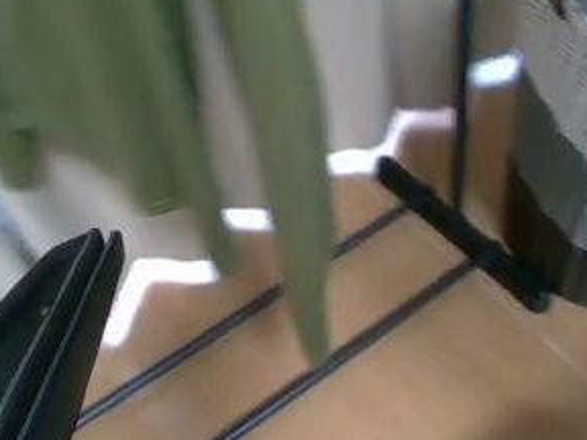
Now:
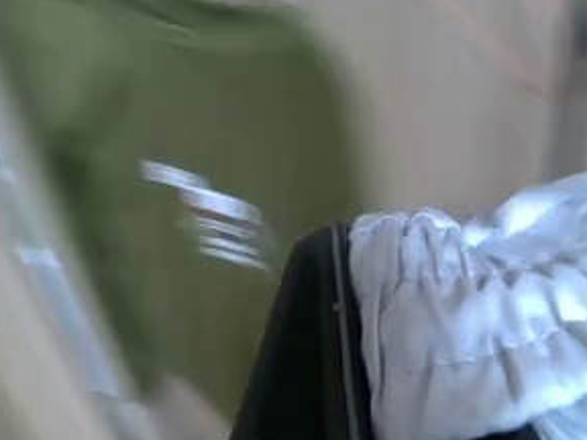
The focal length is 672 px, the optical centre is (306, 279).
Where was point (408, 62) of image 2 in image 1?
out of view
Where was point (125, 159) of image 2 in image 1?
out of view
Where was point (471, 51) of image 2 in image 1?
out of view
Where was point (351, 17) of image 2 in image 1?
out of view
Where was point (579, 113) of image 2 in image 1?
out of view
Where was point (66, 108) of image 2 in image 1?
out of view
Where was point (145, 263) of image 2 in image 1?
out of view
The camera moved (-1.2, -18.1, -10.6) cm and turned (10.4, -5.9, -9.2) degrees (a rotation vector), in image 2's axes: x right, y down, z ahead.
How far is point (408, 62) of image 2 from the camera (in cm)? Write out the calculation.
In image 1: out of view, so can't triangulate
Estimated depth: about 85.1 cm
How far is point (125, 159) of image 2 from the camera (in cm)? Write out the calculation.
In image 1: out of view, so can't triangulate
Estimated depth: about 56.5 cm
